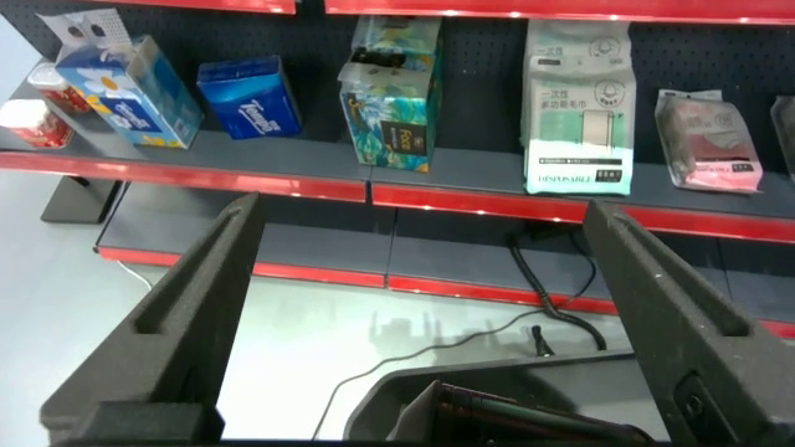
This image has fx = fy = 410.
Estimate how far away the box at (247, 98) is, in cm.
73.4
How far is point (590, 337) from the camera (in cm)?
109.9
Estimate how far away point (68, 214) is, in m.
1.48
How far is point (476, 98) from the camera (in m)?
0.83
